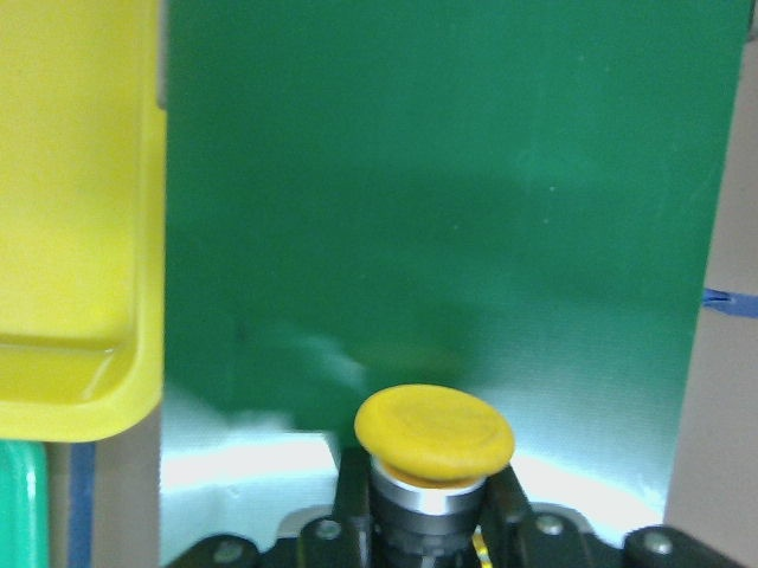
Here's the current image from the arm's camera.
What's the planar correction from the current tool axis to the yellow-capped push-button? 0.0 centimeters to the right and 2.5 centimeters up
Depth reading at the yellow-capped push-button? approximately 13.4 centimeters
